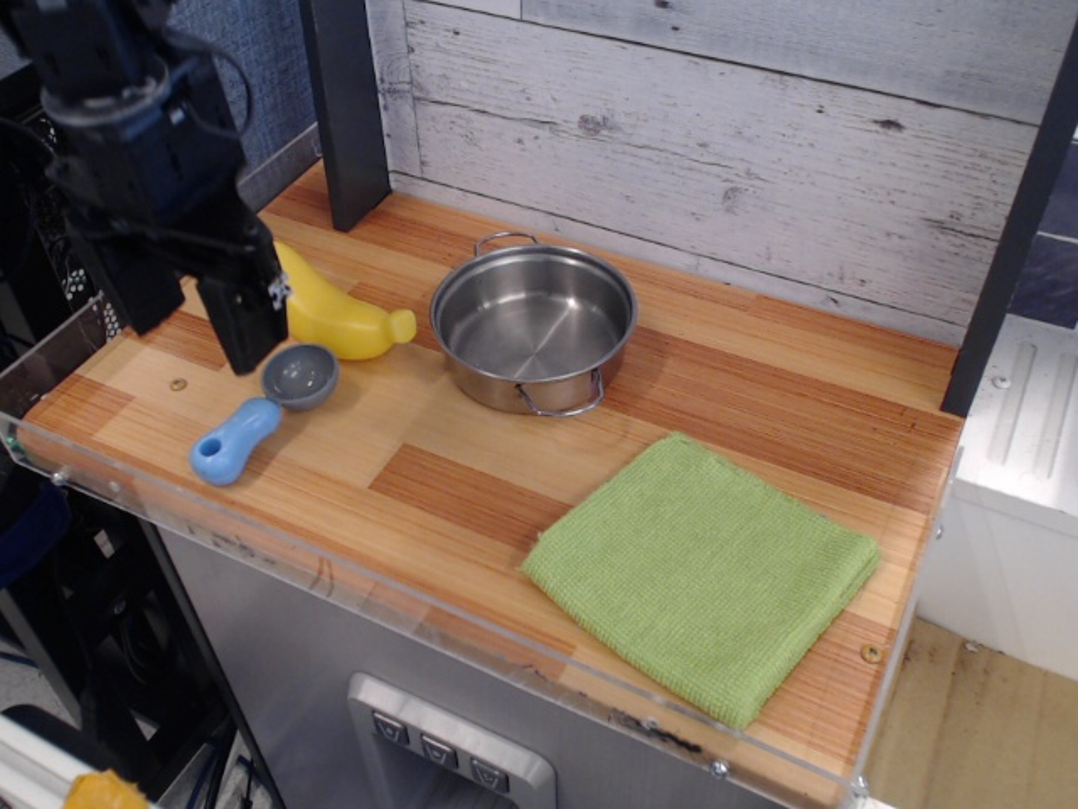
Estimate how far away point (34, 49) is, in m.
0.307
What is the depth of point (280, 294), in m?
0.360
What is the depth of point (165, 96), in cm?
33.3
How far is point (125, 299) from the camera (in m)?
0.399
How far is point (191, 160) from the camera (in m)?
0.352
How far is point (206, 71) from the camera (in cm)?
34.5
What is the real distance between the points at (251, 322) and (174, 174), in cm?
6.0
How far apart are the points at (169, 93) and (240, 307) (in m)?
0.073
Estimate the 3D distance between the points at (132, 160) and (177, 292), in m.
0.098
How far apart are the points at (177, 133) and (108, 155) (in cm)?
2.3
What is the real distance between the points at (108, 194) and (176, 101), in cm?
4.2
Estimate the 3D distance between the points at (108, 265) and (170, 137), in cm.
7.1
